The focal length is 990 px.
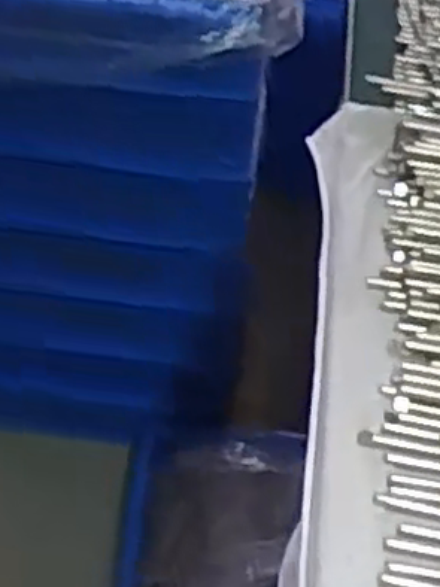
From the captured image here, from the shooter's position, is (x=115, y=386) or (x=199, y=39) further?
(x=115, y=386)

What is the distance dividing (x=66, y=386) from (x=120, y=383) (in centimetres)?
8.4

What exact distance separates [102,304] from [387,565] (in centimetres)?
80.7

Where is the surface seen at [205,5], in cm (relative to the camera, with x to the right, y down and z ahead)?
(-1.4, -28.0, 100.3)

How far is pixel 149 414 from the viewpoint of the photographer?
4.520 ft

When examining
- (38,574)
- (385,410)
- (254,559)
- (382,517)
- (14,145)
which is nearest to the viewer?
(382,517)

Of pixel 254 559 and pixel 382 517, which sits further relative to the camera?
pixel 254 559

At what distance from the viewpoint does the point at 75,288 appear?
127.0 centimetres

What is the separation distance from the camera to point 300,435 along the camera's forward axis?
130.3 centimetres

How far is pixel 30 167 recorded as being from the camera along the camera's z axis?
45.31 inches

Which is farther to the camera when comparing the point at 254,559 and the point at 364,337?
the point at 254,559

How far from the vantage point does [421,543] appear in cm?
53.0

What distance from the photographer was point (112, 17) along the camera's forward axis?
3.351 ft

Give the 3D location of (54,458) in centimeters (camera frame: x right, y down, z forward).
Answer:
(-24.1, 24.0, 143.1)

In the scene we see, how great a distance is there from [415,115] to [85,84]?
15.39 inches

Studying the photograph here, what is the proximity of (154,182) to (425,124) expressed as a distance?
435mm

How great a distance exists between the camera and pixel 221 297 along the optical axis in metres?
1.249

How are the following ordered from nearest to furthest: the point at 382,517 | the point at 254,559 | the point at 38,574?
the point at 382,517, the point at 254,559, the point at 38,574

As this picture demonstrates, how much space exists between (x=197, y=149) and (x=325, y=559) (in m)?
0.657

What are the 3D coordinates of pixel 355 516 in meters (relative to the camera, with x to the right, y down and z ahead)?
(0.076, 0.125, 0.543)

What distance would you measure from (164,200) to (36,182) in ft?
0.486

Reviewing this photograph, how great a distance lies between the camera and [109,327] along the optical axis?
129.8 centimetres

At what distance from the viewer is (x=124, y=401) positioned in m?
1.375
